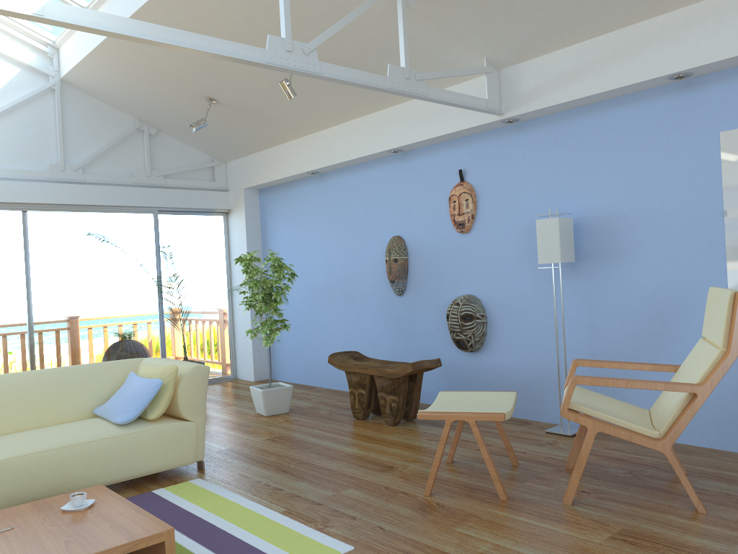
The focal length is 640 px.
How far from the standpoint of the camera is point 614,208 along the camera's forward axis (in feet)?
13.7

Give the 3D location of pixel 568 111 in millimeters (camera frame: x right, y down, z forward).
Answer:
(1376, -1138, 4397)

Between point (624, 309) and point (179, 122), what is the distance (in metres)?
4.82

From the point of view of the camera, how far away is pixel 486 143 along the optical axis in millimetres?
4938

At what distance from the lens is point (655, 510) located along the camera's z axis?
9.53 feet

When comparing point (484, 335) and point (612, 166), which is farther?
point (484, 335)

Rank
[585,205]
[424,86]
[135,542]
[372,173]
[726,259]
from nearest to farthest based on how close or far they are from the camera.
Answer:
[135,542] → [726,259] → [424,86] → [585,205] → [372,173]

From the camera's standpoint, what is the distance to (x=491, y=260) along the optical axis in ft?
16.2

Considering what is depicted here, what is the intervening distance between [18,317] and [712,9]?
6.07 meters

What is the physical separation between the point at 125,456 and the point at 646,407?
10.4 ft

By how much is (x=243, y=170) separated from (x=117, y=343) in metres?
2.32

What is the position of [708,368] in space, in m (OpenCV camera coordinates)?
(1.53, 0.41, 2.88)

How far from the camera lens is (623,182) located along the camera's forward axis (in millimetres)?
4132

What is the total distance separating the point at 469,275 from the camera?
5.12 metres

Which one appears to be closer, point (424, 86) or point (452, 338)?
point (424, 86)

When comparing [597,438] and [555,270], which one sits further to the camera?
[555,270]

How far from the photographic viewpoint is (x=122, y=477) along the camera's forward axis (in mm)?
3529

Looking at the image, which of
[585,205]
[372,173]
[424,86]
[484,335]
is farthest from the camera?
[372,173]

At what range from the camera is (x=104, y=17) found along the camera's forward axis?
8.97 ft

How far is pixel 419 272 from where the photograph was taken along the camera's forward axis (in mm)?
5534

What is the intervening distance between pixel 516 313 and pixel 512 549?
2417 mm

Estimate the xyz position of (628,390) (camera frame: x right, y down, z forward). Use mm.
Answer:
(1689, 740, 4165)

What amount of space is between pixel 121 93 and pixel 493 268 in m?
4.10
